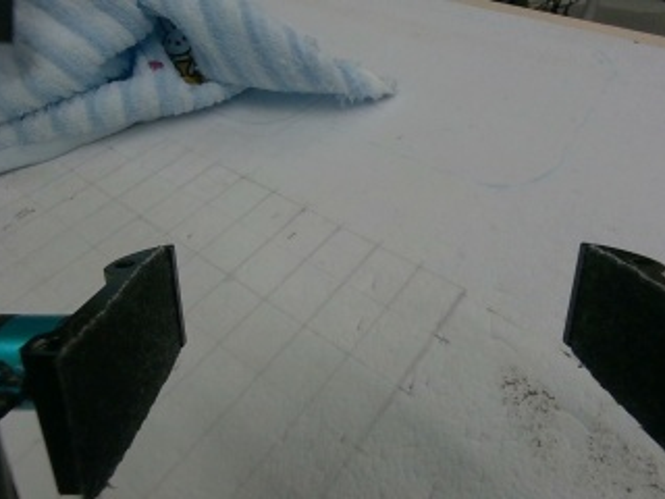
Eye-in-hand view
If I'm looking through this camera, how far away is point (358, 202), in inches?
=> Along the camera's viewing axis, point (358, 202) is 8.1 inches out.
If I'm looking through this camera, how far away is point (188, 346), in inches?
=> Along the camera's viewing axis, point (188, 346) is 6.2 inches out.
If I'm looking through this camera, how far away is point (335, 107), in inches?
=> Along the camera's viewing axis, point (335, 107) is 10.2 inches out.
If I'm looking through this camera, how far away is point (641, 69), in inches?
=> Along the camera's viewing axis, point (641, 69) is 11.1 inches out.
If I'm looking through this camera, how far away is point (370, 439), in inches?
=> Along the camera's viewing axis, point (370, 439) is 5.3 inches out.
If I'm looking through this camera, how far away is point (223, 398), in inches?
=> Along the camera's viewing axis, point (223, 398) is 5.7 inches out.
